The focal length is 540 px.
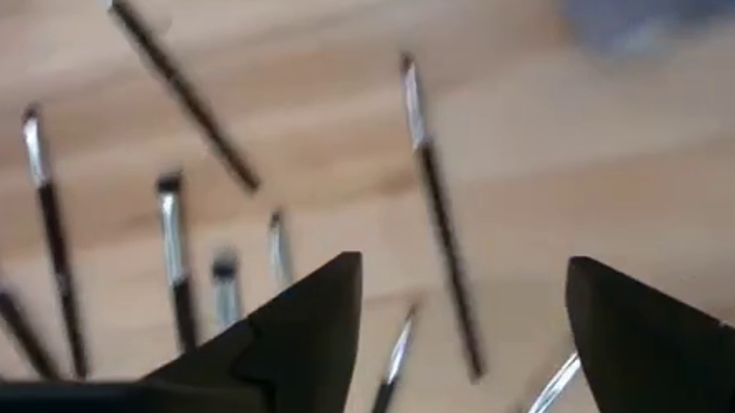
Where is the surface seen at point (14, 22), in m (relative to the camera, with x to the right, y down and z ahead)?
(-0.168, -0.088, 0.270)

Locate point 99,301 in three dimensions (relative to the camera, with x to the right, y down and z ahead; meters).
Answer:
(-0.135, 0.048, 0.289)

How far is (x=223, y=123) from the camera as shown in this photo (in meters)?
0.248

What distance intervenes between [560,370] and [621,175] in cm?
8.7

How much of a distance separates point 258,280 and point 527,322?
0.124 metres

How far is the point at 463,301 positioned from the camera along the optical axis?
0.762 feet

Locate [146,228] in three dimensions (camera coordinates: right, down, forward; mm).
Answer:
(-106, 10, 272)

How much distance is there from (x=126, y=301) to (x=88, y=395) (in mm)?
269

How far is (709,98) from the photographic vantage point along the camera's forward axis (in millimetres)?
187

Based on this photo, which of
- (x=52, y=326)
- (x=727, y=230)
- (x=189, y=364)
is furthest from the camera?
(x=52, y=326)

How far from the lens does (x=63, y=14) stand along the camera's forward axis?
0.856 ft

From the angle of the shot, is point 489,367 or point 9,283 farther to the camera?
point 9,283

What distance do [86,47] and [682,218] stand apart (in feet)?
0.893

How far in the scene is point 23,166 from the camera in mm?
285

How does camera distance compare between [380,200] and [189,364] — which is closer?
[189,364]

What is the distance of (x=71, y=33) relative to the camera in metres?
0.261

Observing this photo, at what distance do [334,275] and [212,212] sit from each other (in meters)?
0.177

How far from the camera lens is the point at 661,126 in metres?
0.194

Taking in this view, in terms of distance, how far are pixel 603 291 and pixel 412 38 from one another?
6.11 inches

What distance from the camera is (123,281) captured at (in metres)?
0.283

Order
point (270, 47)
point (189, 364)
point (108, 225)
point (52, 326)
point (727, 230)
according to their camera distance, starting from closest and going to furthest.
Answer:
point (189, 364)
point (727, 230)
point (270, 47)
point (108, 225)
point (52, 326)

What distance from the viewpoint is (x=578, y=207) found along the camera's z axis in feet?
0.688

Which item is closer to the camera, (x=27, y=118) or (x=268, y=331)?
(x=268, y=331)
